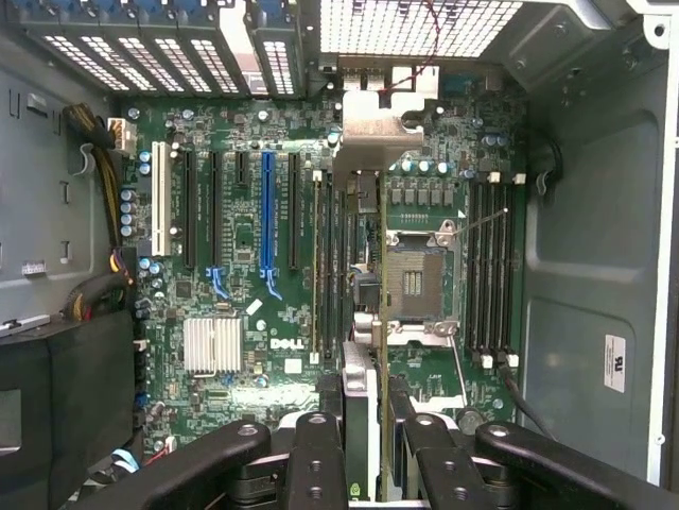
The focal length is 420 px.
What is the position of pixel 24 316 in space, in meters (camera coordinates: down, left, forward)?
(0.031, 0.175, 0.231)

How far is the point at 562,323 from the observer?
0.942 feet

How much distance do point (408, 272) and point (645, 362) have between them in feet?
0.546

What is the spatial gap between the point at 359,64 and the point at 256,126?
0.092m

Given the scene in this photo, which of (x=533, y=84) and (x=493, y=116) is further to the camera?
(x=493, y=116)

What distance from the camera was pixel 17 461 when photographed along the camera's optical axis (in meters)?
0.204

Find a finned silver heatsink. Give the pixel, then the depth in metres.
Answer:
(213,344), 0.326 metres

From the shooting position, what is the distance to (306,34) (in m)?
0.255

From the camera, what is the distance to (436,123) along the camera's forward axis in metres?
0.332

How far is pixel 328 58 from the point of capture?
29.5 centimetres

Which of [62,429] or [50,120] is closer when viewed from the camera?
[62,429]

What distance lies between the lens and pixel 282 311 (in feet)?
1.093

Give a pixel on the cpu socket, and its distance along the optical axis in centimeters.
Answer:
[416,278], 33.5 centimeters

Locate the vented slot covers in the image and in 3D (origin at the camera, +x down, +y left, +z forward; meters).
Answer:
(160,54), at (-0.124, 0.107, 0.249)

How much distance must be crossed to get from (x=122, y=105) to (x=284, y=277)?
18.4 centimetres

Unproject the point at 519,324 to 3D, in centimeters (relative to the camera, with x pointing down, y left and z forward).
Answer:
(5.3, -14.8, 34.1)

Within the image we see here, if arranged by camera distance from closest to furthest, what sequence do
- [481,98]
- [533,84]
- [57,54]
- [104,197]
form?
[57,54]
[533,84]
[104,197]
[481,98]

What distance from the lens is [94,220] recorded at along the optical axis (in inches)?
11.87

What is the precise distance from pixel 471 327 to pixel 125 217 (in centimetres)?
28.6

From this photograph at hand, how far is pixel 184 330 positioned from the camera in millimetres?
324

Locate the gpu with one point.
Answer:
[366, 292]
